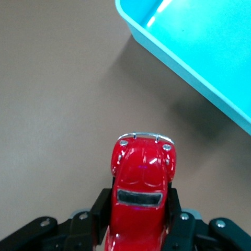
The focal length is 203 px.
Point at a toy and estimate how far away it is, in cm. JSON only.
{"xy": [141, 196], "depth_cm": 12.4}
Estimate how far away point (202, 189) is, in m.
0.308
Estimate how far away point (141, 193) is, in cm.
12.4
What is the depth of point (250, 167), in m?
0.309
